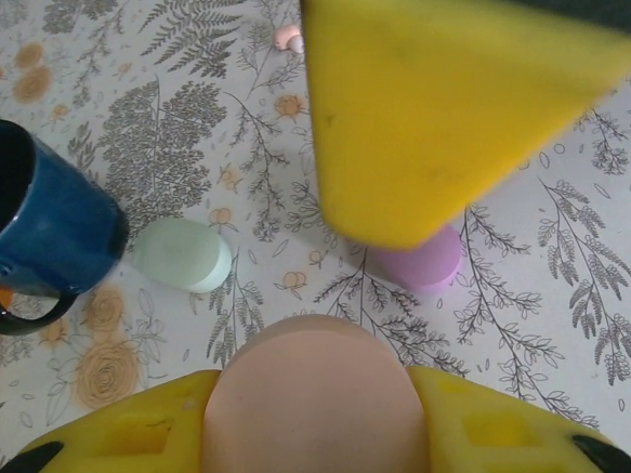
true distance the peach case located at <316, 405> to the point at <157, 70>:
0.347 m
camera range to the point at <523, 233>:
0.233 m
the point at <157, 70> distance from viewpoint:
0.345 m
